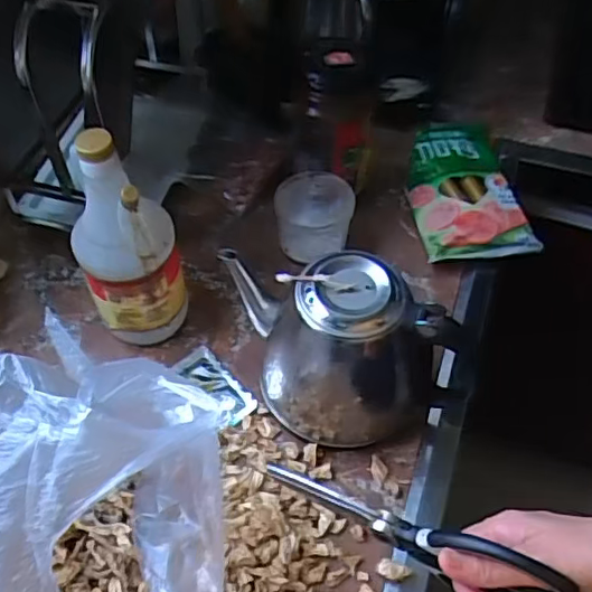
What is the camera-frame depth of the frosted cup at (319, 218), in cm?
67.1
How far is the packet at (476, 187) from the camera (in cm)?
71.4
